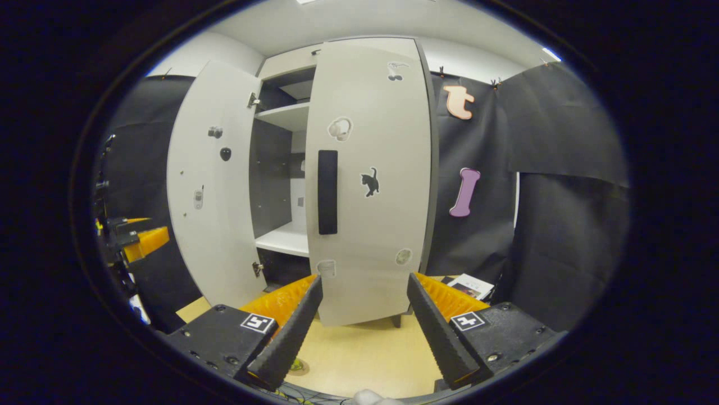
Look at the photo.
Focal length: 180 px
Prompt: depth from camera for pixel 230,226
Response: 0.384 meters

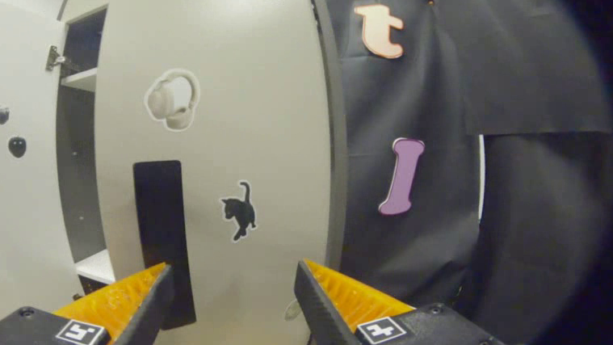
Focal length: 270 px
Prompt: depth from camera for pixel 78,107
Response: 0.360 meters

